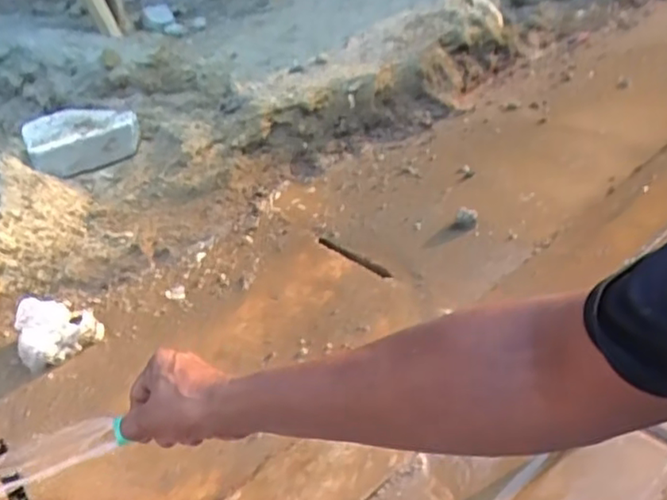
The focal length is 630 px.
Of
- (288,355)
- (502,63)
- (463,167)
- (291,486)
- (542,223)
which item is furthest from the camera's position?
(502,63)

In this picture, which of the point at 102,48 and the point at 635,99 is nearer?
the point at 635,99

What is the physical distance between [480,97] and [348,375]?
3.344 ft

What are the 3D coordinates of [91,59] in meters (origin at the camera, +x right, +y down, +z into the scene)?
(-0.545, -0.430, 1.429)

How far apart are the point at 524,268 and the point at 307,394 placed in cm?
58.1

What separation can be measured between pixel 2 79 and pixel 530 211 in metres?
1.184

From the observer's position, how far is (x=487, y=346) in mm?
370

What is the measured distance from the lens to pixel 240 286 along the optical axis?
1.054 metres

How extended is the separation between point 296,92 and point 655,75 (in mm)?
689

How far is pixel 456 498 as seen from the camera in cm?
66.8

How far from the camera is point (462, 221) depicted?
40.84 inches

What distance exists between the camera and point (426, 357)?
1.292ft

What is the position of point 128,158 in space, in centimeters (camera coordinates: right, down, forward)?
(-41.2, -18.4, 127.2)

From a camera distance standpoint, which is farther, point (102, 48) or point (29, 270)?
point (102, 48)

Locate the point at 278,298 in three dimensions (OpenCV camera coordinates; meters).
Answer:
(-0.087, 0.077, 1.002)

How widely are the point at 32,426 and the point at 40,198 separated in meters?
0.438

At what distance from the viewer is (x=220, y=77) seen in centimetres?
139.7

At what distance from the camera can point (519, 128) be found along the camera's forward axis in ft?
4.063

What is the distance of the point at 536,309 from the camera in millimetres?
358

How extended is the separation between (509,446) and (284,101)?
1.038 metres

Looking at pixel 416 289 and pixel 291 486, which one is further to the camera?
pixel 416 289

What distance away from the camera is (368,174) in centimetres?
121.6

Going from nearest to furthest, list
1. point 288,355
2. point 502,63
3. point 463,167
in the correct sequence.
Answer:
1. point 288,355
2. point 463,167
3. point 502,63
